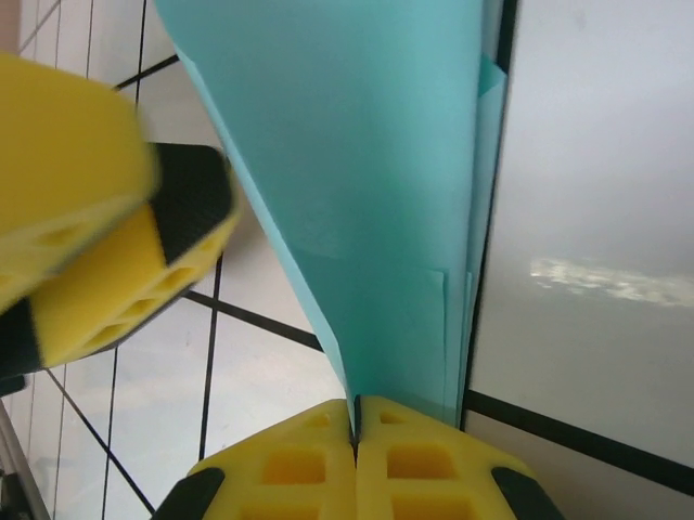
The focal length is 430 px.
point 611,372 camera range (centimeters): 6.8
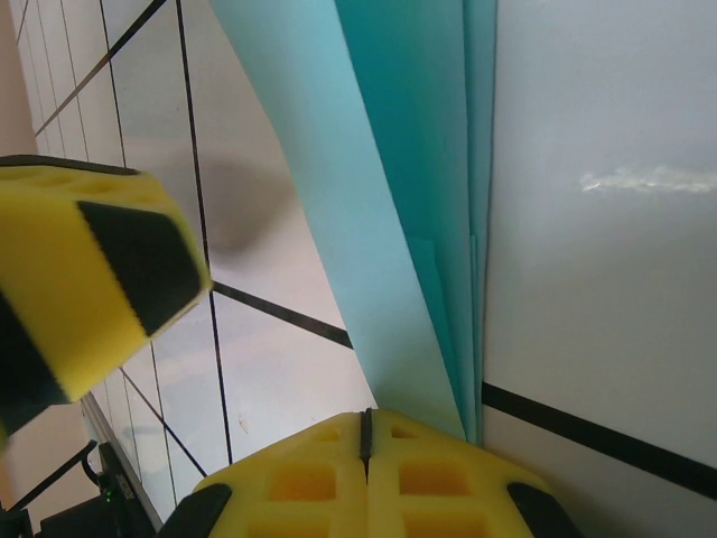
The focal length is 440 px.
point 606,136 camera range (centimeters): 5.4
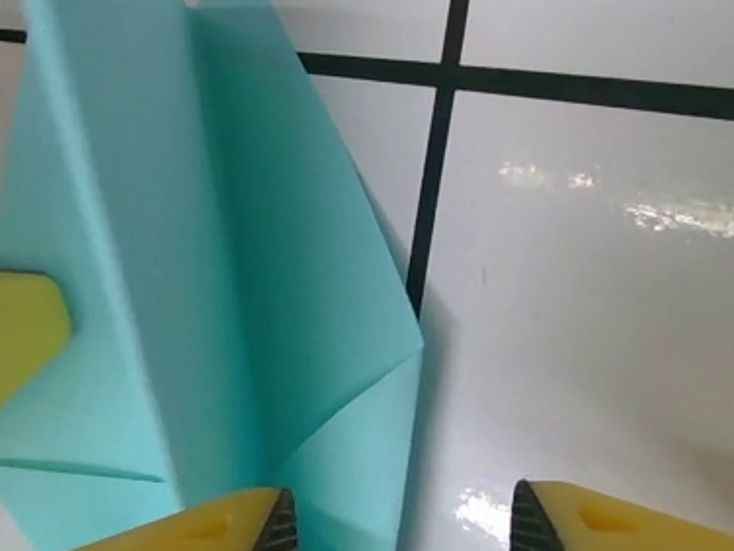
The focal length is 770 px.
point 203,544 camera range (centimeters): 7.7
